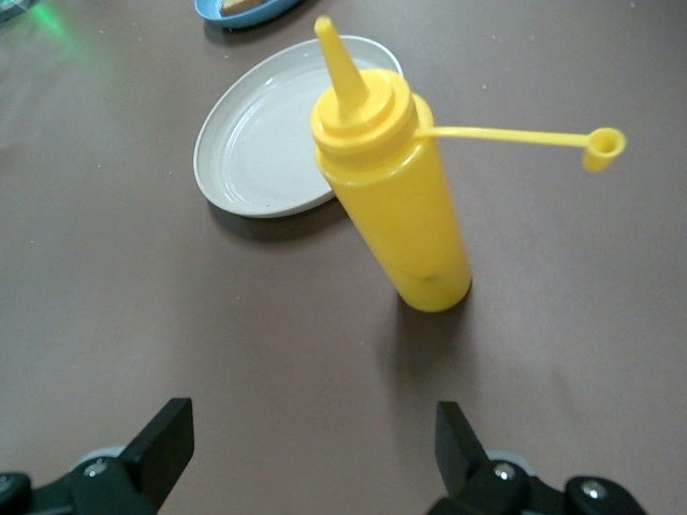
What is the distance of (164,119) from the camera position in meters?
0.475

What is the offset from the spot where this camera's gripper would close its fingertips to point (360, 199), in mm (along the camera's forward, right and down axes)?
(-4, 16, -83)

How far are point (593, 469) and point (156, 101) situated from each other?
0.547 m

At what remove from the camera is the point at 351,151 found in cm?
14.1

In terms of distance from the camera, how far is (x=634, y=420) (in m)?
0.196

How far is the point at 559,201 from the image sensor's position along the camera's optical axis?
0.260 metres

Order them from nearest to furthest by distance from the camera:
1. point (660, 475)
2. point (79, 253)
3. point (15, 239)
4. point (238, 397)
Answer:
1. point (660, 475)
2. point (238, 397)
3. point (79, 253)
4. point (15, 239)

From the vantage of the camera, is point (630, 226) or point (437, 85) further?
point (437, 85)

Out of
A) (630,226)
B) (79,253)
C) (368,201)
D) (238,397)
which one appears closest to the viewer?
(368,201)

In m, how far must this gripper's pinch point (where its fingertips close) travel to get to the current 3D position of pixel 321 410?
0.096

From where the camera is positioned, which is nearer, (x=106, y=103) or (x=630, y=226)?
(x=630, y=226)

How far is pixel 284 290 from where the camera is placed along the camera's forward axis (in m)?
0.305

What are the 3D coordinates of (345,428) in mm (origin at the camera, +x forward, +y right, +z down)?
(244, -1, 100)

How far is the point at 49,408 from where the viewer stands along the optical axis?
0.337 meters

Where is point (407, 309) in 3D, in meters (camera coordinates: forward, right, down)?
(0.264, 0.039, 0.032)

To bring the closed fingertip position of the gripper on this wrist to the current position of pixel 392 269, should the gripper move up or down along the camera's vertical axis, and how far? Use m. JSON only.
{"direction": "up", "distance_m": 0.054}

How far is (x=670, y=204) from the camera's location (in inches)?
9.28

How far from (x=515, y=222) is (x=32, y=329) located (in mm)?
434

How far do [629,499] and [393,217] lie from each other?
11.3cm

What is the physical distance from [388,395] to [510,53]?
0.927 ft

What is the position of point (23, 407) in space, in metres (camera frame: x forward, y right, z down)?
(0.348, -0.273, 0.125)

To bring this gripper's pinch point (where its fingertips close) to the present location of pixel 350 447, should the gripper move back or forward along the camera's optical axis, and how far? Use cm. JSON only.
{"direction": "forward", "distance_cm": 7.4}

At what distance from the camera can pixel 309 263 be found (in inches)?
12.12

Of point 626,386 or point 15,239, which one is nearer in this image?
point 626,386

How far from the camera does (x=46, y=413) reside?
0.335 m

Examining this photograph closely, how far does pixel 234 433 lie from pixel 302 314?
8.8 centimetres

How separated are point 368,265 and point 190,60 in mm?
400
